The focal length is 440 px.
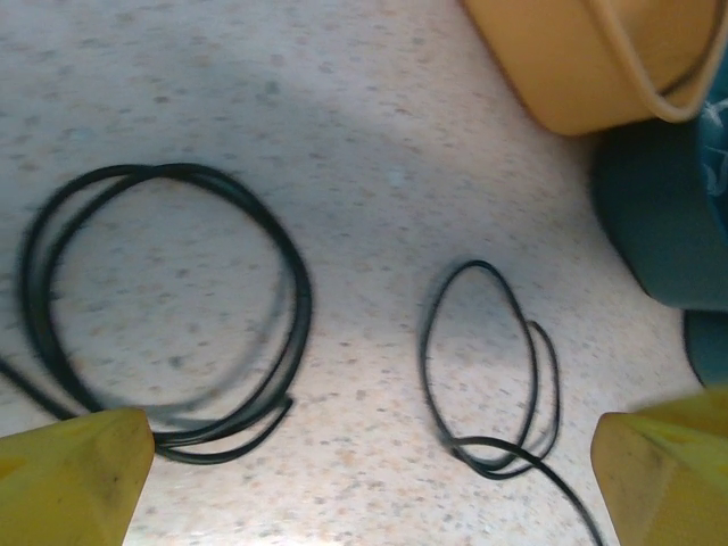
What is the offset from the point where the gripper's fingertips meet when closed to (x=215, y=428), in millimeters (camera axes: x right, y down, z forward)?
(-49, 16, 48)

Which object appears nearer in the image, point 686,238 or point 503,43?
point 503,43

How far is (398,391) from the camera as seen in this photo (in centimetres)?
19.0

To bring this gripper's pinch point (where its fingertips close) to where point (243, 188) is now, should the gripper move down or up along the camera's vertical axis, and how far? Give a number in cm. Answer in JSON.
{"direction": "up", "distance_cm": 6.4}

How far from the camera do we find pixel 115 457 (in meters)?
0.082

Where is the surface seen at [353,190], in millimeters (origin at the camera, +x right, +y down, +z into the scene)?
(-4, -34, 184)

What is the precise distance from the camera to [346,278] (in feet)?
0.588

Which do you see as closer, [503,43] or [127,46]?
[127,46]

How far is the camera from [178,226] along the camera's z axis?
14.4cm

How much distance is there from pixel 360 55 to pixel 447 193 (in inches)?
2.92

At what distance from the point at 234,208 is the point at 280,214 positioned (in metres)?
0.017

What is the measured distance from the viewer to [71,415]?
0.123 meters

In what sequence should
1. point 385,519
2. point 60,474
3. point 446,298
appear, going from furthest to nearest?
point 446,298 > point 385,519 > point 60,474

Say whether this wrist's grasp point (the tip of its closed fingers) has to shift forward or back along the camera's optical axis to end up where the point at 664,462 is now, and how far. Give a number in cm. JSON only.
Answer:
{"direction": "back", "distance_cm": 2.2}

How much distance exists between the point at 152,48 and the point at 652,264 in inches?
11.85

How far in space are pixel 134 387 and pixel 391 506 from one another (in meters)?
0.114

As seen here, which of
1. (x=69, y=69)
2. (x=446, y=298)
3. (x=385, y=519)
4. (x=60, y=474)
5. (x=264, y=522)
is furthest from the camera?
(x=446, y=298)

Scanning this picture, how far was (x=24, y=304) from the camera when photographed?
0.390 feet

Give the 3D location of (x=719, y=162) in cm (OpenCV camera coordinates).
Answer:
(32.1, -9.9, 39.5)

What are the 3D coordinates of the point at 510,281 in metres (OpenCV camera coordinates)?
(0.078, 0.005, 0.236)

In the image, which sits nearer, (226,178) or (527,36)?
(226,178)

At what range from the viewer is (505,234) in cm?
23.6

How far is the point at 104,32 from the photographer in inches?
5.35

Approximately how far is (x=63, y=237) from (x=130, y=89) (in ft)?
0.171

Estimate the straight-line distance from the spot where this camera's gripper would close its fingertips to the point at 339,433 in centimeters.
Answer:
8.5

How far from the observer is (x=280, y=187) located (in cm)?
16.6
